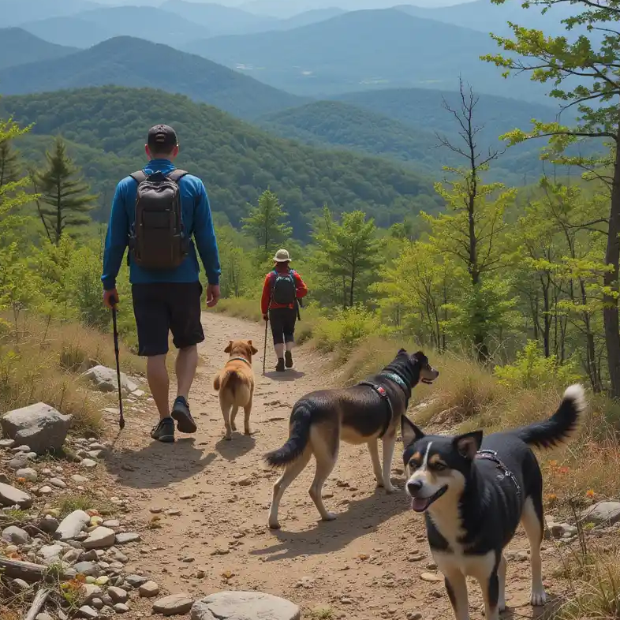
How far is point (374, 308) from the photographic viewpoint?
133 ft

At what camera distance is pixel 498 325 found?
60.7ft

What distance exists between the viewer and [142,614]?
4248 mm

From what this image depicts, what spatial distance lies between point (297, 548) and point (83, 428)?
8.75ft

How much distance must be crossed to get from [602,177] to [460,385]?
324 inches

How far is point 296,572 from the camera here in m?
4.93

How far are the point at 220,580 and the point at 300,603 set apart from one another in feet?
1.99

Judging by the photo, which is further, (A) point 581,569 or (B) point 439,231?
(B) point 439,231

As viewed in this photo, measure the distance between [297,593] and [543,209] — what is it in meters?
30.5

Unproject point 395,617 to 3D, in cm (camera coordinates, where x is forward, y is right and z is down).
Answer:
(424, 49, 175)

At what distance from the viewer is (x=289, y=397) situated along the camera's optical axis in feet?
34.2

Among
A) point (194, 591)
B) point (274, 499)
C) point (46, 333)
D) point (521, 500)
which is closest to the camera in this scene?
point (521, 500)

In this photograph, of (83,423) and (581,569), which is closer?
(581,569)

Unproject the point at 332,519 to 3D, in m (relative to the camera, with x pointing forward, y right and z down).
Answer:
(5.92, 0.18, 1.67)

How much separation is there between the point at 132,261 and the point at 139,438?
73.4 inches

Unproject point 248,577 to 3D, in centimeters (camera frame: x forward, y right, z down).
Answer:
(485, -41, 175)

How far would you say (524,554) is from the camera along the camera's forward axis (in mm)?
4661

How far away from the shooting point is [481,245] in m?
21.5

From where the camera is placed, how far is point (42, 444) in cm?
603

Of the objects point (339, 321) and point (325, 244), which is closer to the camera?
point (339, 321)

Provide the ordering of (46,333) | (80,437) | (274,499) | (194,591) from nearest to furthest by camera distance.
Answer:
(194,591)
(274,499)
(80,437)
(46,333)

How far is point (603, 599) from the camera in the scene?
11.3ft

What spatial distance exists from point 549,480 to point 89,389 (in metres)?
4.98
